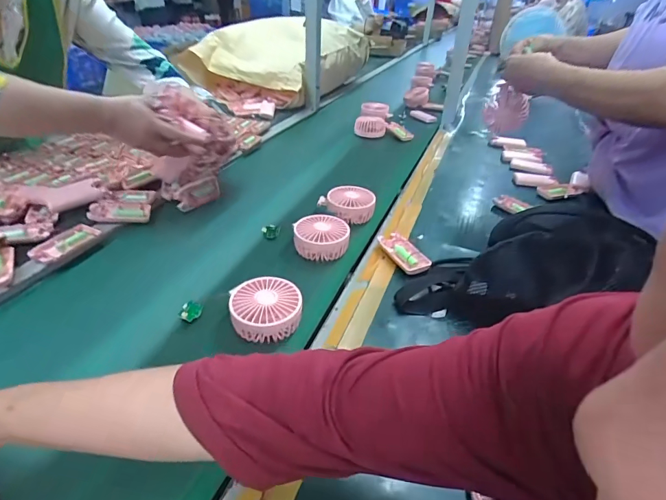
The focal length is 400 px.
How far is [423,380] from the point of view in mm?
246

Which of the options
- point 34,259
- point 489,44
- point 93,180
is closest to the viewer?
point 34,259

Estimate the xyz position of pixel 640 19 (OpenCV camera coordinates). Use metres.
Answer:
(0.530, -0.396, 0.687)

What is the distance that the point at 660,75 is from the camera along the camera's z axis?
1.636ft

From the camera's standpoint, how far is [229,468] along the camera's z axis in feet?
0.963

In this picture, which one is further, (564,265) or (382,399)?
(564,265)

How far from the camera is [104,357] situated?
1.892 ft

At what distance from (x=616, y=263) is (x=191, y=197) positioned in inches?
25.76

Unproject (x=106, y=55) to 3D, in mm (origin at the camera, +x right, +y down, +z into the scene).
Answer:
(-472, -404, 833)

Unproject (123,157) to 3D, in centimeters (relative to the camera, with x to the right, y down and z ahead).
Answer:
(-44.0, -19.4, 84.1)

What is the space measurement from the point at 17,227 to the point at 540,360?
0.722 m

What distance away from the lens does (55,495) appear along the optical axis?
1.132 ft

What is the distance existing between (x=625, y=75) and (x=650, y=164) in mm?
181

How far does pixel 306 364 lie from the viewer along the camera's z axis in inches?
11.45

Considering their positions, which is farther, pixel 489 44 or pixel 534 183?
pixel 489 44

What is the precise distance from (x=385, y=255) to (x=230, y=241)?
0.307 meters

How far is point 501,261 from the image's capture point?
19.47 inches

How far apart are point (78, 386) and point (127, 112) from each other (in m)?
0.465

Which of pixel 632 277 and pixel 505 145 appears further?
pixel 505 145

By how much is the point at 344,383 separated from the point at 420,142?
0.905m

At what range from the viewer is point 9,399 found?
0.306 m

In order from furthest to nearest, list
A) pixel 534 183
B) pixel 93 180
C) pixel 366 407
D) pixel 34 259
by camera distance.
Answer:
1. pixel 534 183
2. pixel 93 180
3. pixel 34 259
4. pixel 366 407

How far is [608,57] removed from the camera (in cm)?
78.0
